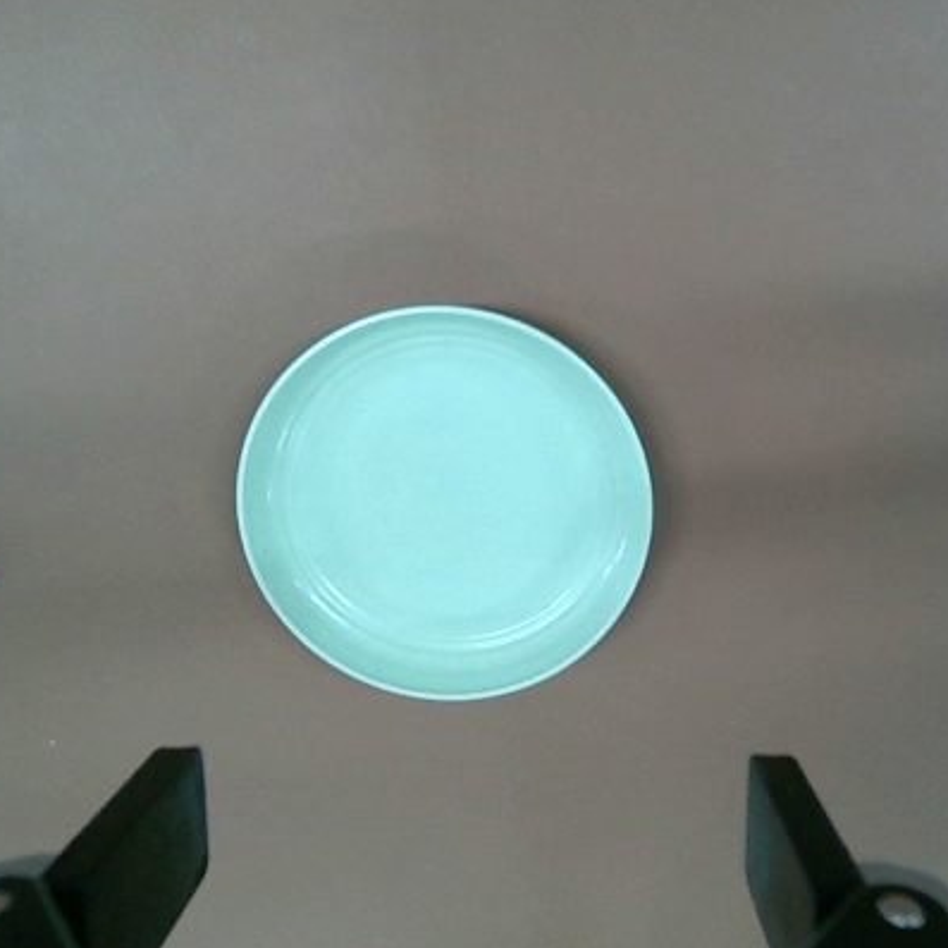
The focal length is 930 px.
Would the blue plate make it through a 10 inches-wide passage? Yes
